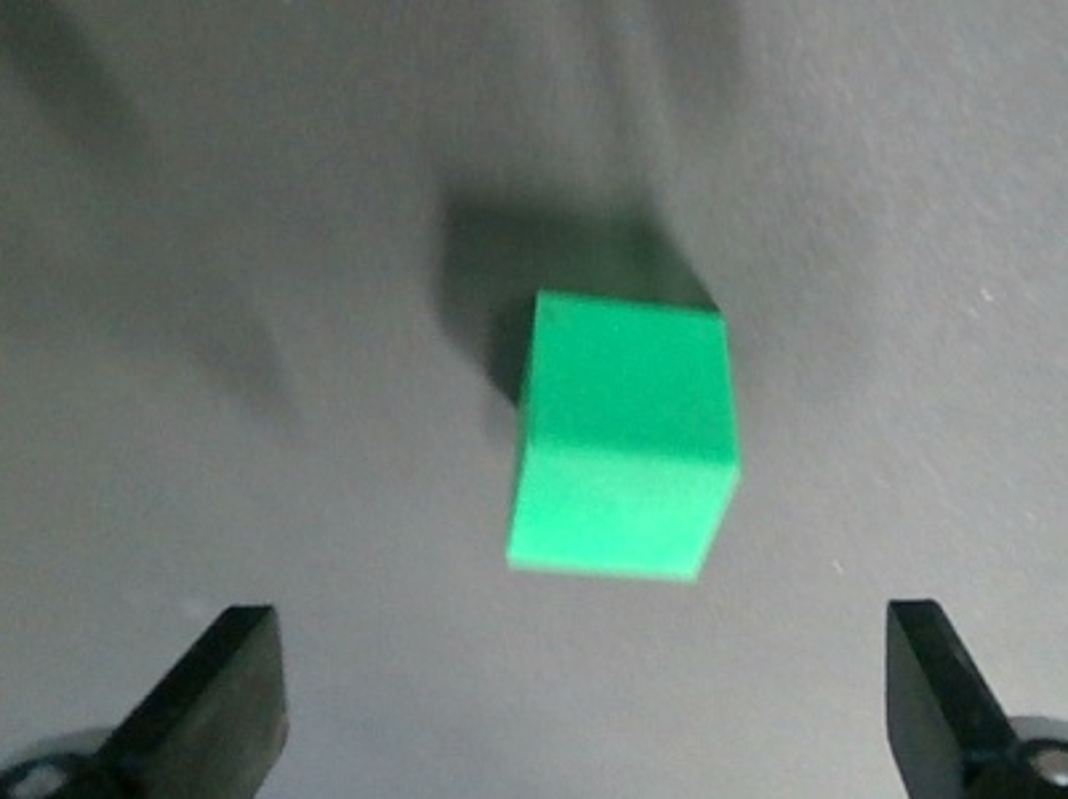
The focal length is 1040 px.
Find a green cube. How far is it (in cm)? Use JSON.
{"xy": [629, 427], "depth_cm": 16.9}
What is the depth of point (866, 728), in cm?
32.2
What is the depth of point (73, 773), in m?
0.11
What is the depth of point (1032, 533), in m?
0.24
